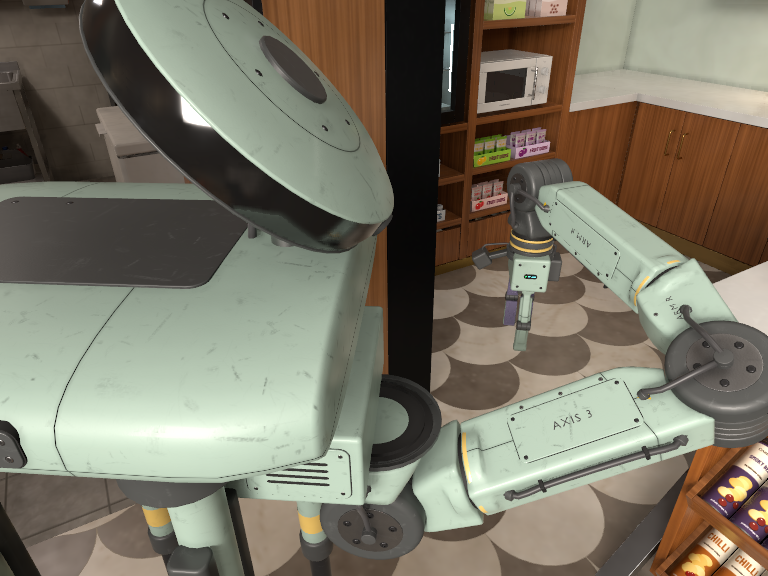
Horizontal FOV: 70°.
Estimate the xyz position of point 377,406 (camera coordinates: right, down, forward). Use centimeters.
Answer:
(-0.7, 12.3, 56.3)

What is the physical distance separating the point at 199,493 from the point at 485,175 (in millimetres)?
3416

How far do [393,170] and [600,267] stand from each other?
107.6 centimetres

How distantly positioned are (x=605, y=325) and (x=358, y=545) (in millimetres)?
2361

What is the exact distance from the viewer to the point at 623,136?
11.132 feet

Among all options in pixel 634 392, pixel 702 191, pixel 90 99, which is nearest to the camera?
pixel 634 392

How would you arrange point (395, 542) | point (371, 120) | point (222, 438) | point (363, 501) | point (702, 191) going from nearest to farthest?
point (222, 438) → point (363, 501) → point (395, 542) → point (371, 120) → point (702, 191)

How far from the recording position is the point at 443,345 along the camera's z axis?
252.8cm

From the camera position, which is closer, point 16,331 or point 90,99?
point 16,331

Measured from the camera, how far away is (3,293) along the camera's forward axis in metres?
0.387

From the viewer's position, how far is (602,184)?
11.470 ft

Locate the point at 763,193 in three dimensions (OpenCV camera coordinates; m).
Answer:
(1.962, -0.489, 2.809)

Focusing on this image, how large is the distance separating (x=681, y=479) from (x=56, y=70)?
482.1 centimetres

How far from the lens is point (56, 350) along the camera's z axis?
0.339 meters

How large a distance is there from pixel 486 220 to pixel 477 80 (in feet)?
2.576

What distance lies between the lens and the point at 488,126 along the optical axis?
3403mm

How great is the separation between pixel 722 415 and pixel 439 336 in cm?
212.9

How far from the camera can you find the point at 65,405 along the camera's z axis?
31.4 cm

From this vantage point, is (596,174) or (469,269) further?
(596,174)

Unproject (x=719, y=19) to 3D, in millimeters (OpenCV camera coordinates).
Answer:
(2081, -1665, 3369)

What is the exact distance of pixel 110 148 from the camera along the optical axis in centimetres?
286.4

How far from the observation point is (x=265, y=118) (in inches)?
12.37

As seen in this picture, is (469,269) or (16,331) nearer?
(16,331)
